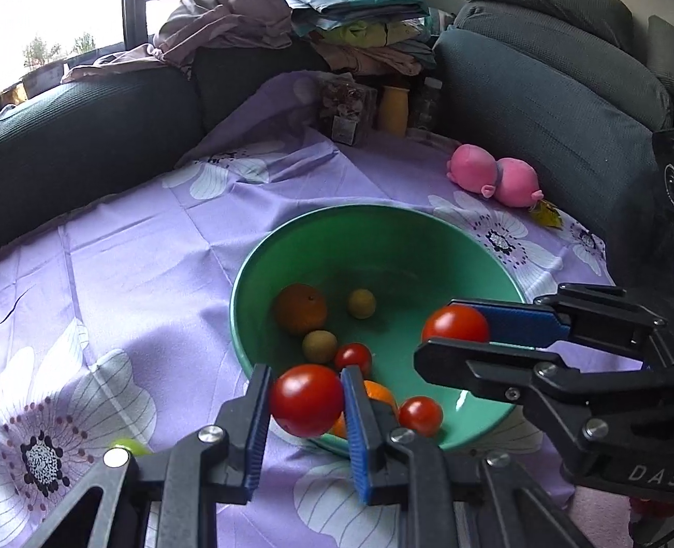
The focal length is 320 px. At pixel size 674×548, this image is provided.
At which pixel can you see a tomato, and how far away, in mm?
[307,400], 98 mm

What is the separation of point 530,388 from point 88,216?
0.508m

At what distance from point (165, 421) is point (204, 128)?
1.638 feet

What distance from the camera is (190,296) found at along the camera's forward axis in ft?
0.877

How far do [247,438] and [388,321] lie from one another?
0.211 metres

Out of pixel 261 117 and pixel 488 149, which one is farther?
pixel 488 149

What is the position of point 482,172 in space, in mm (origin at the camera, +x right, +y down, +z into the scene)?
(245, -172, 473)

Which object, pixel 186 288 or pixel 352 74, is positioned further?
pixel 352 74

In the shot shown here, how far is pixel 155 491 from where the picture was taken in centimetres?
5.4

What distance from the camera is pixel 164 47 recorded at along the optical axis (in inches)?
15.65

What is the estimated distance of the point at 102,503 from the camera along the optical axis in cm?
3.9

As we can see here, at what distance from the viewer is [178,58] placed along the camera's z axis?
1.348 ft

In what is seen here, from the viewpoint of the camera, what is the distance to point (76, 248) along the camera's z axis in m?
0.300

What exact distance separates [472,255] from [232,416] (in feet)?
0.736

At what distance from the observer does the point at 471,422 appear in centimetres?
17.8

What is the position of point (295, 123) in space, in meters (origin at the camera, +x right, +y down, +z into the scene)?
(-0.073, -0.290, 0.556)

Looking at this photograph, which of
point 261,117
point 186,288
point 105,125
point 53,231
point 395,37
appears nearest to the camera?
point 186,288

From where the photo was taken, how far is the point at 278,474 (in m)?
0.150
